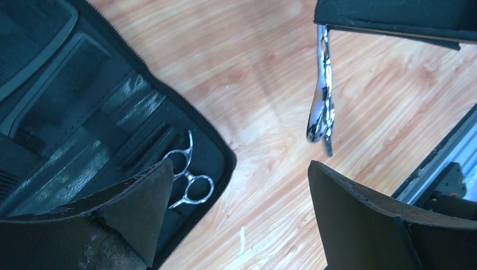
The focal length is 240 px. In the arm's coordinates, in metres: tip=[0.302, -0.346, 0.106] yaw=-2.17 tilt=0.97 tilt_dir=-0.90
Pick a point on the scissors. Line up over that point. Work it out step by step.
Scissors: at (186, 153)
Spot straight below the gripper: (204, 157)
Gap right in the picture ~ -0.017 m
Gap up in the picture ~ 0.004 m
Picture right, in the arm's axes = (cos(yaw), sin(yaw)) = (cos(-2.17), sin(-2.17)) = (-0.564, -0.826)
Picture up, in the arm's axes = (-sin(yaw), cos(yaw)) = (0.826, -0.564)
Move = gap right * picture right + gap up * picture up = -0.017 * (-0.564, -0.826) + 0.004 * (0.826, -0.564) = (0.013, 0.012) m
Goal = tip + move = (0.302, -0.346) + (0.013, 0.012) = (0.315, -0.334) m
Length of the move = sqrt(0.013**2 + 0.012**2) = 0.018 m
Already lined up (within 0.02 m)? 0.018 < 0.02, so yes
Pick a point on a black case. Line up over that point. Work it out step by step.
Black case: at (85, 99)
Spot straight below the gripper: (204, 157)
Gap right in the picture ~ -0.095 m
Gap up in the picture ~ 0.045 m
Picture right, in the arm's axes = (cos(yaw), sin(yaw)) = (cos(-2.17), sin(-2.17)) = (-0.564, -0.826)
Picture up, in the arm's axes = (-sin(yaw), cos(yaw)) = (0.826, -0.564)
Move = gap right * picture right + gap up * picture up = -0.095 * (-0.564, -0.826) + 0.045 * (0.826, -0.564) = (0.091, 0.053) m
Goal = tip + move = (0.302, -0.346) + (0.091, 0.053) = (0.393, -0.293) m
Length of the move = sqrt(0.091**2 + 0.053**2) = 0.105 m
Already lined up (within 0.02 m)? 0.105 >= 0.02, so no
